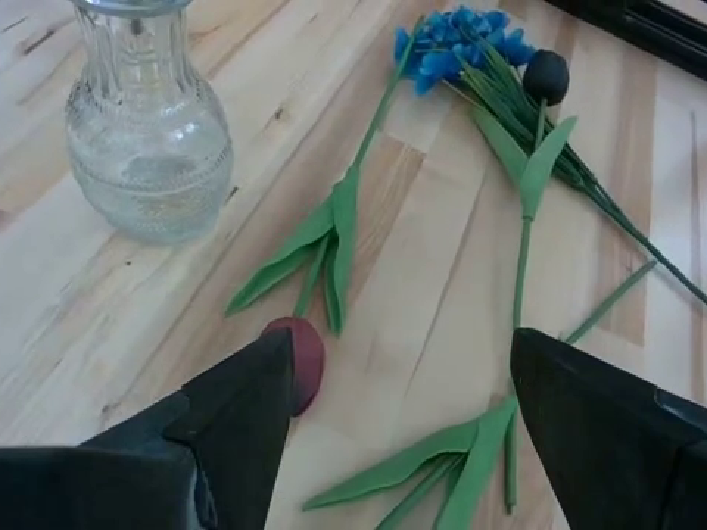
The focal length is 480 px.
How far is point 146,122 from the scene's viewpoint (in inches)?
7.71

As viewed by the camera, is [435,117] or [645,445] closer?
[645,445]

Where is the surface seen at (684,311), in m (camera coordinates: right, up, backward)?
(0.230, -0.032, -0.326)

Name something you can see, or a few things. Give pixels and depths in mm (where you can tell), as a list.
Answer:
- near-black bud [548, 74]: 364 mm
- loose red bud [299, 362]

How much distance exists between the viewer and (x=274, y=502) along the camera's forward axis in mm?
211

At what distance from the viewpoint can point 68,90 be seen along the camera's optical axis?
0.30 m

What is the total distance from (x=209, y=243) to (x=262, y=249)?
0.03m

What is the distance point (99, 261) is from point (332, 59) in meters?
0.23

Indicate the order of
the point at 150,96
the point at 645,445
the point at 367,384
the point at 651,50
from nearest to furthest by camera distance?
the point at 645,445 → the point at 150,96 → the point at 367,384 → the point at 651,50

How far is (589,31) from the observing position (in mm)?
498

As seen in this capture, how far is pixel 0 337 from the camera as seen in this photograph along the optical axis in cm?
21.8

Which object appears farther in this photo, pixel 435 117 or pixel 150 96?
pixel 435 117

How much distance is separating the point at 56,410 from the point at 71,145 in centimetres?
11.6

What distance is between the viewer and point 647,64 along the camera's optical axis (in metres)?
0.49

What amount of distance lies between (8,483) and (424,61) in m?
0.38

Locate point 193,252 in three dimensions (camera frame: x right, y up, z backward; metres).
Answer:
(-0.087, 0.007, -0.262)

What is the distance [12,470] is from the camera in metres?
0.04

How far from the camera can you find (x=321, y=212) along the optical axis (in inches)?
11.19
